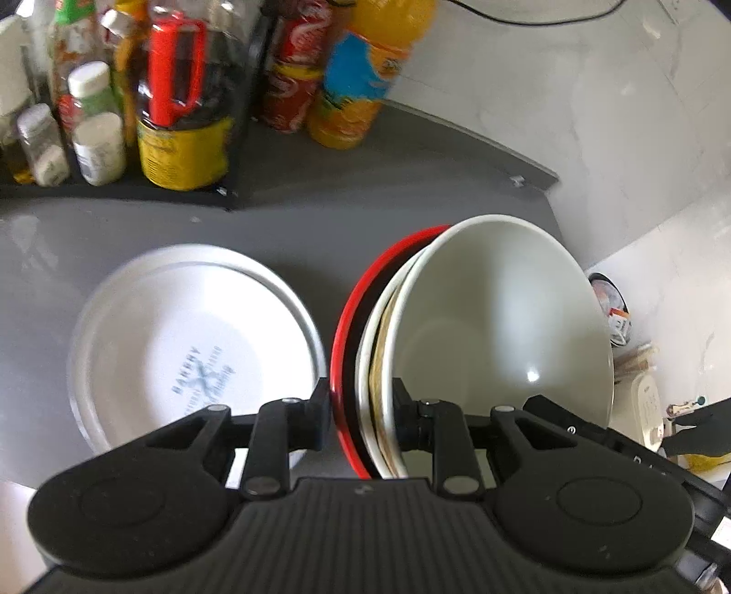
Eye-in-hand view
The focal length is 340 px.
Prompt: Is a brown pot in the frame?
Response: no

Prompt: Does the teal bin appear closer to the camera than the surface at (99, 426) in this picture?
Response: not visible

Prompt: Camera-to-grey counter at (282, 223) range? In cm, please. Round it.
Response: 34 centimetres

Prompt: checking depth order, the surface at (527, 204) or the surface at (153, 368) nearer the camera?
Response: the surface at (153, 368)

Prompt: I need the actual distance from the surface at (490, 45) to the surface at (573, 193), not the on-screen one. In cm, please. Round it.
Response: 44 centimetres

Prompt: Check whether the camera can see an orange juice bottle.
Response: yes

